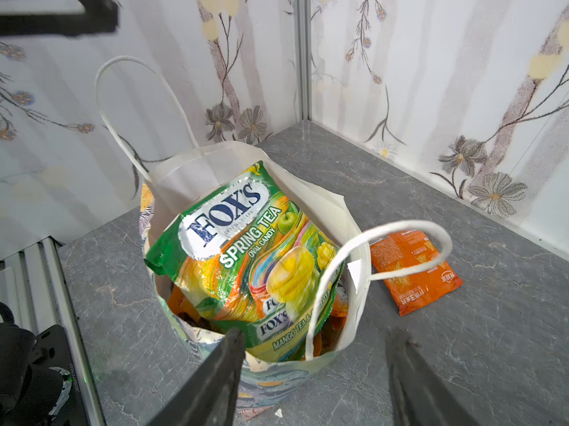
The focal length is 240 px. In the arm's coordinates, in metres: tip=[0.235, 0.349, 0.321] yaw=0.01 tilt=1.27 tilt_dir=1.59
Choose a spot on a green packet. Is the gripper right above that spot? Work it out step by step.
Green packet: pixel (235, 240)
Going straight down, the gripper lands: below the image
Offset right in the image ~ -0.062 m
Offset up in the image ~ 0.089 m
Image right, in the arm's axes = (cos(yaw), sin(yaw)) = (cos(0.01), sin(0.01)) = (1.000, 0.010)
Image up, in the arm's axes = (-sin(yaw), cos(yaw)) = (-0.010, 1.000)
Move = offset right * image right + offset up * image up = -0.062 * (1.000, 0.010) + 0.089 * (-0.010, 1.000) = (-0.063, 0.088) m
Goal = tip + move = (0.235, 0.349) + (-0.063, 0.088) = (0.172, 0.437) m
Distance to move = sqrt((-0.063)**2 + 0.088**2) = 0.108 m
Lined up (within 0.02 m)? 0.108 >= 0.02, so no
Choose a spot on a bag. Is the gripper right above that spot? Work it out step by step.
Bag: pixel (280, 375)
Going straight down, the gripper lands: below the image
Offset right in the image ~ -0.023 m
Offset up in the image ~ 0.007 m
Image right, in the arm's axes = (cos(yaw), sin(yaw)) = (cos(0.01), sin(0.01)) = (1.000, 0.010)
Image up, in the arm's axes = (-sin(yaw), cos(yaw)) = (-0.010, 1.000)
Move = offset right * image right + offset up * image up = -0.023 * (1.000, 0.010) + 0.007 * (-0.010, 1.000) = (-0.023, 0.007) m
Goal = tip + move = (0.235, 0.349) + (-0.023, 0.007) = (0.212, 0.356) m
Distance to move = sqrt((-0.023)**2 + 0.007**2) = 0.024 m
Lined up (within 0.02 m)? 0.024 >= 0.02, so no
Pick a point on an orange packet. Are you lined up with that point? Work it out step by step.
Orange packet: pixel (424, 288)
Going straight down, the gripper lands: below the image
Offset right in the image ~ 0.189 m
Offset up in the image ~ 0.170 m
Image right, in the arm's axes = (cos(yaw), sin(yaw)) = (cos(0.01), sin(0.01)) = (1.000, 0.010)
Image up, in the arm's axes = (-sin(yaw), cos(yaw)) = (-0.010, 1.000)
Move = offset right * image right + offset up * image up = 0.189 * (1.000, 0.010) + 0.170 * (-0.010, 1.000) = (0.187, 0.172) m
Goal = tip + move = (0.235, 0.349) + (0.187, 0.172) = (0.422, 0.521) m
Distance to move = sqrt(0.187**2 + 0.172**2) = 0.254 m
Lined up (within 0.02 m)? 0.254 >= 0.02, so no
